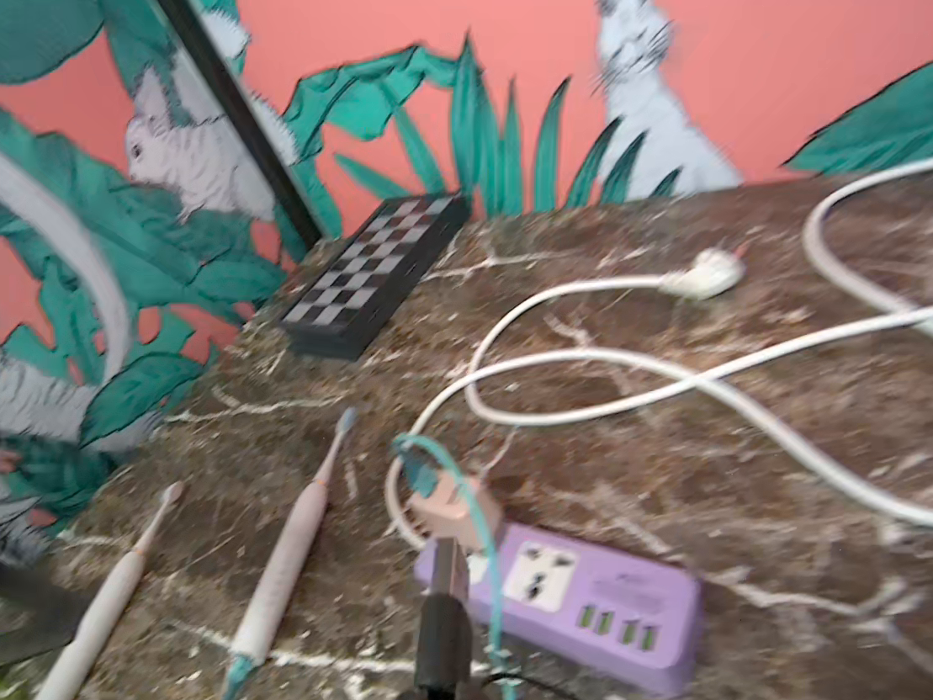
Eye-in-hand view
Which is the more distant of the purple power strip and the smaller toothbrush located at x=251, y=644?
The smaller toothbrush.
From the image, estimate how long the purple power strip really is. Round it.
~10 cm.
